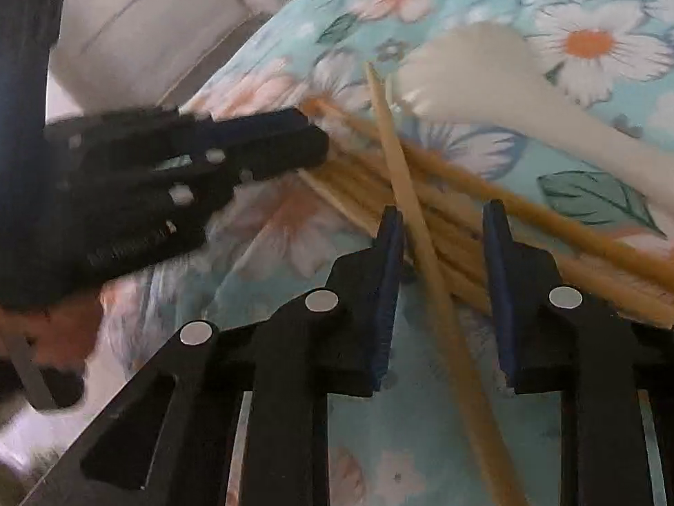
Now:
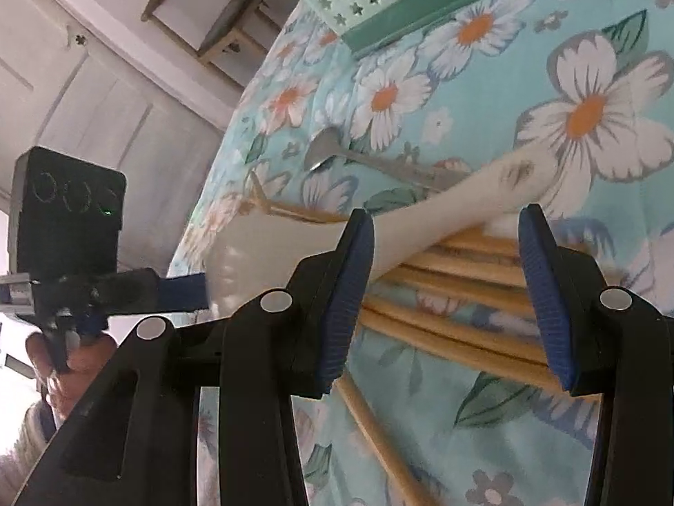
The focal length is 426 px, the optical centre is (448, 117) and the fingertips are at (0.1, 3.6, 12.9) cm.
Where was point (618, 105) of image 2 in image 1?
out of view
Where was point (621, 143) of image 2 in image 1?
out of view
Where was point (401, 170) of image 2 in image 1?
[617, 150]
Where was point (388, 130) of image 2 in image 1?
[591, 86]
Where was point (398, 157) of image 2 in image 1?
[605, 128]
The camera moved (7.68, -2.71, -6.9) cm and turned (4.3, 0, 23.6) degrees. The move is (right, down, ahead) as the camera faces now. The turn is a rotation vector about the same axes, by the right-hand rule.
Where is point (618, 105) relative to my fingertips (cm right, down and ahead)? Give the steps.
Match in image 1: out of view, so can't triangulate
Depth ≈ 14.4 cm
Right of the camera ≈ 6.1 cm
Down from the camera ≈ -0.4 cm
Offset = (right, down, depth) - fingertips = (6.1, -0.4, 14.4) - (0.1, 3.6, 12.9) = (6.0, -4.0, 1.5) cm
If I closed now, would that point be between the fingertips? no
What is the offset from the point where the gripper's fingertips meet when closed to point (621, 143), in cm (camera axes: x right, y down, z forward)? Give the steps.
Match in image 1: out of view, so can't triangulate
Depth ≈ 13.5 cm
Right of the camera ≈ 5.8 cm
Down from the camera ≈ 0.9 cm
Offset = (right, down, depth) - fingertips = (5.8, 0.9, 13.5) - (0.1, 3.6, 12.9) = (5.7, -2.7, 0.6) cm
If I closed now, would that point be between the fingertips? no
